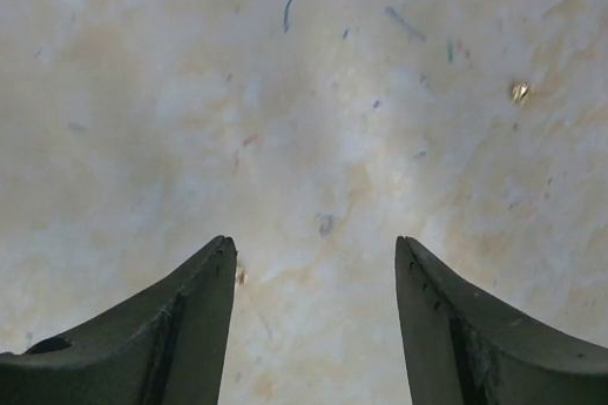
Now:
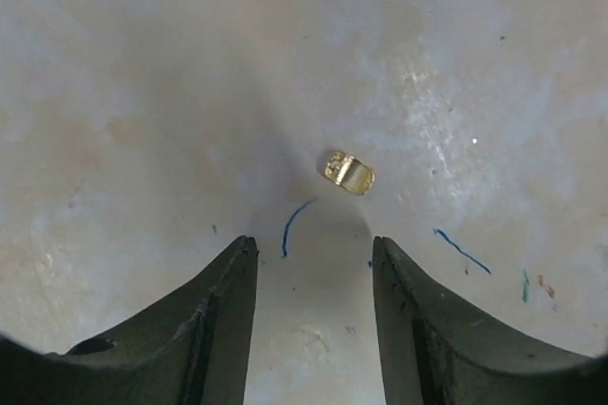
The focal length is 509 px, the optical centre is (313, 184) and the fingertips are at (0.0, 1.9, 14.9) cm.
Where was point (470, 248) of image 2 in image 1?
[411, 20]
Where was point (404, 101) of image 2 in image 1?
out of view
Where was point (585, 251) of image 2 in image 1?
[486, 21]
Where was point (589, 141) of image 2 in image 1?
out of view
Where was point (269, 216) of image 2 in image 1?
out of view
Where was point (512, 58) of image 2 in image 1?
out of view
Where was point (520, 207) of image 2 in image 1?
out of view
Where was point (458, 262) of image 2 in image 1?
[404, 31]
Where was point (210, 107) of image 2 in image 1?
out of view
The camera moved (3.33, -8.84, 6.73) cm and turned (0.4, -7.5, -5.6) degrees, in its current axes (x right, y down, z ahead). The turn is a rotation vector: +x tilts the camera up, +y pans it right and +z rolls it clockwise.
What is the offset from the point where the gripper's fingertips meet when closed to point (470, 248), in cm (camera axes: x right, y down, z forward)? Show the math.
In image 1: (411, 20)
Lens distortion: small
Corrected for the turn = (411, 20) rotated by (-0.4, 7.5, 5.6) degrees = (498, 32)
Parallax in y = 32 - 248 = -216 px
Pixels from centre = 32 - 184 = -152 px
Depth = (focal length * move down - pixels from centre * move ahead) / parallax = (509 * (-8.84) - (-152) * 6.73) / (-216) = (-4499.56 - (-1022.96)) / (-216) = -3476.6 / (-216) = 16.1 cm
Right of the camera = (x - centre x) * depth / focal length = (470 - 313) * 16.1 / 509 = 5.0 cm
Down from the camera = (y - centre y) * depth / focal length = (248 - 184) * 16.1 / 509 = 2.0 cm
Offset = (right, down, depth) - fingertips = (5.0, 2.0, 16.1) - (0.0, 1.9, 14.9) = (5.0, 0.1, 1.2) cm
Is that point where the fingertips would close? maybe
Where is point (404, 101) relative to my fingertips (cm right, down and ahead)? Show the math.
In image 1: out of view, so can't triangulate
Estimated depth ~ 15.0 cm
Right of the camera = (x - centre x) * depth / focal length = (404 - 313) * 15.0 / 509 = 2.7 cm
Down from the camera = (y - centre y) * depth / focal length = (101 - 184) * 15.0 / 509 = -2.4 cm
Offset = (right, down, depth) - fingertips = (2.7, -2.4, 15.0) - (0.0, 1.9, 14.9) = (2.7, -4.3, 0.1) cm
Is that point where the fingertips would close? no
